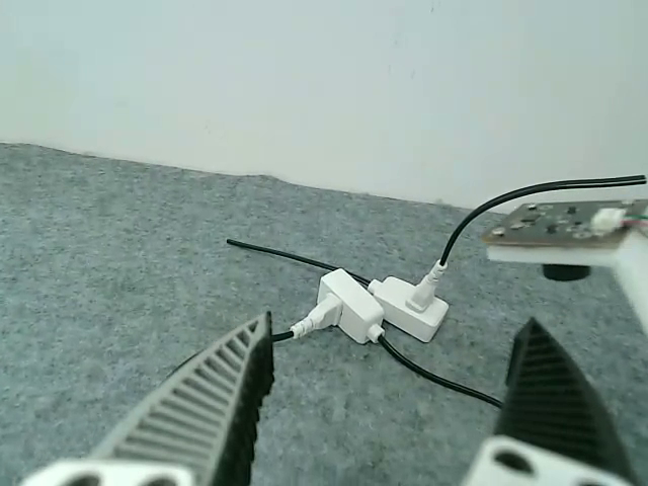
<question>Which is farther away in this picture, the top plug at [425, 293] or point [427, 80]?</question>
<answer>Point [427, 80].</answer>
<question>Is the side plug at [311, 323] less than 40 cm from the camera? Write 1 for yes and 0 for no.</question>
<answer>1</answer>
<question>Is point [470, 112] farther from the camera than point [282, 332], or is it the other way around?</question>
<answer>Point [470, 112].</answer>
